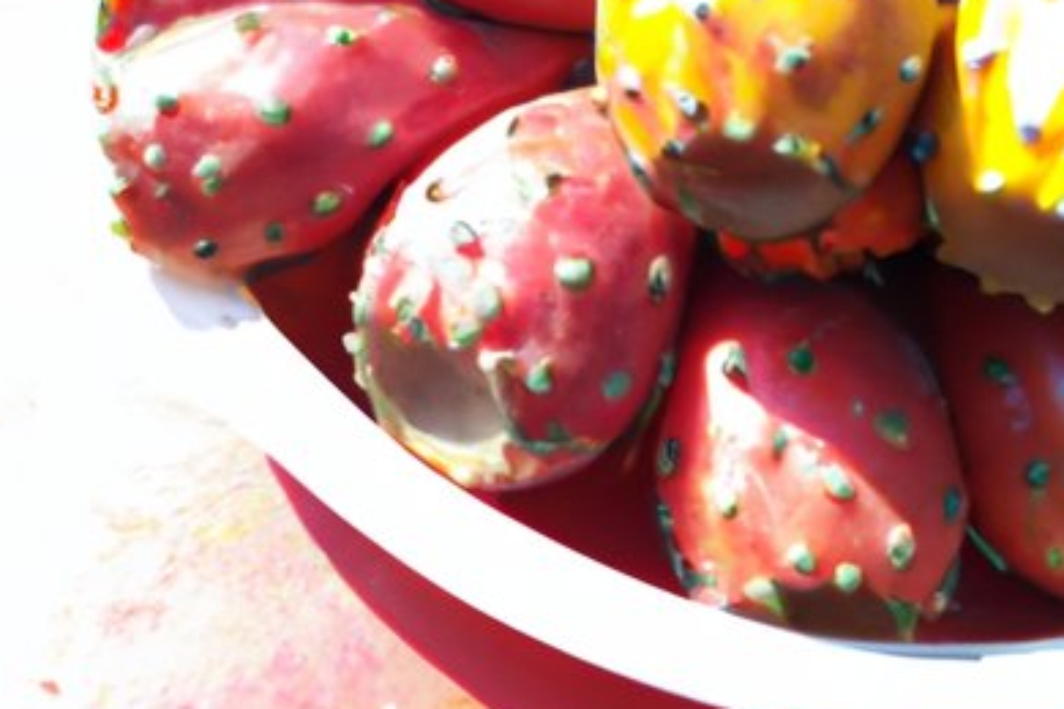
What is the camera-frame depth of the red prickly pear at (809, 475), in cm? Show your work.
Opposite edges: (804, 281), (804, 632)
Actual span across the line of sight ≈ 5.6 cm
Apparent span = 632 - 281 = 351 px
Focal length ≈ 1490 px
Distance = focal length * actual span / apparent span = 1490 * 5.6 / 351 = 23.8 cm
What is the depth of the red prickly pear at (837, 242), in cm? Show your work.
Opposite edges: (730, 263), (920, 175)
Actual span across the line of sight ≈ 3.4 cm
Apparent span = sqrt((920 - 730)^2 + (263 - 175)^2) = 209 px
Distance = focal length * actual span / apparent span = 1490 * 3.4 / 209 = 24.2 cm
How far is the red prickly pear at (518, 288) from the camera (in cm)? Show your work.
Opposite edges: (384, 429), (684, 220)
Actual span across the line of sight ≈ 5.8 cm
Apparent span = sqrt((684 - 384)^2 + (429 - 220)^2) = 366 px
Distance = focal length * actual span / apparent span = 1490 * 5.8 / 366 = 23.6 cm
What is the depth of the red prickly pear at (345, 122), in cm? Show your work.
Opposite edges: (110, 174), (583, 55)
Actual span across the line of sight ≈ 8.2 cm
Apparent span = sqrt((583 - 110)^2 + (174 - 55)^2) = 488 px
Distance = focal length * actual span / apparent span = 1490 * 8.2 / 488 = 25.0 cm
